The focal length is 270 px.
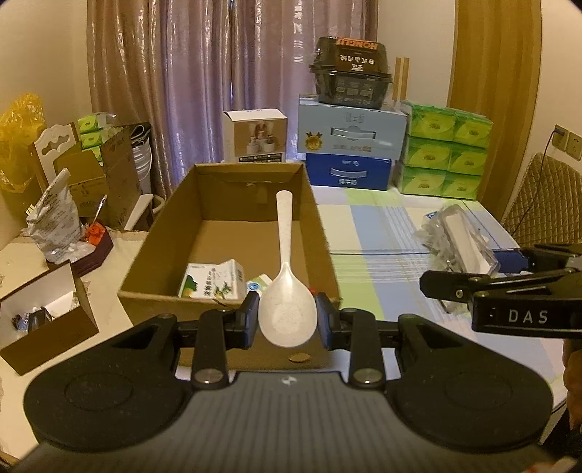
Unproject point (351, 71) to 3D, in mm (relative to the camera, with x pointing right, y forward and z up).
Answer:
(145, 537, 371)

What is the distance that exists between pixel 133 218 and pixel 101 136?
462mm

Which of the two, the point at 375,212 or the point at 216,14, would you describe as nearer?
the point at 375,212

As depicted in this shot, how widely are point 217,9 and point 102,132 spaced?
939mm

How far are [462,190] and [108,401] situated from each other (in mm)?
857

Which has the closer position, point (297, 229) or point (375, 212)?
point (297, 229)

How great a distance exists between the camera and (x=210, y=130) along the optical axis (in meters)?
1.570

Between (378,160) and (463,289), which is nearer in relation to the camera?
(463,289)

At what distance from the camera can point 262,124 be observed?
0.596 meters

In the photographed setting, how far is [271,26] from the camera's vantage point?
1.224 meters

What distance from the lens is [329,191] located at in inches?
27.37

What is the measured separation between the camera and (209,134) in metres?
1.585

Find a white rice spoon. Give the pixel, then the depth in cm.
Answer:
(286, 291), 16.2 cm

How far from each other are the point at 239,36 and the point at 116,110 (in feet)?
3.154

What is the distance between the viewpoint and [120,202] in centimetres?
106.8

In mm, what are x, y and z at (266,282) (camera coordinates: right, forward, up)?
(-33, 385, -73)

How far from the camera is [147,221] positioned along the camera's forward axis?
4.438ft

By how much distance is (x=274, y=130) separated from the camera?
0.615m
